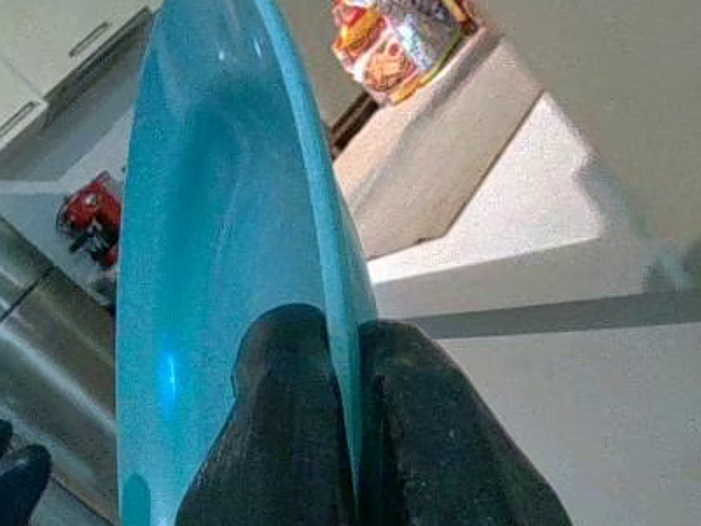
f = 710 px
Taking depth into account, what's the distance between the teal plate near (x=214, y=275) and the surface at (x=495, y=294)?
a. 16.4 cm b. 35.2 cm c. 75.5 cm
a
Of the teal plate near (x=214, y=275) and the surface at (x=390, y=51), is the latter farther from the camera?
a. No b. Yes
b
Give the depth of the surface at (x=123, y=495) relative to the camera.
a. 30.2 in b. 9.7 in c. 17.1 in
b
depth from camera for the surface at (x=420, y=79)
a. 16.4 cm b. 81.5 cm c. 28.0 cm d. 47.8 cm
b
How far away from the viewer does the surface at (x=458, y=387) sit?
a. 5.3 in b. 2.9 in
b
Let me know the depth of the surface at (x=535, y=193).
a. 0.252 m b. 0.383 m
b
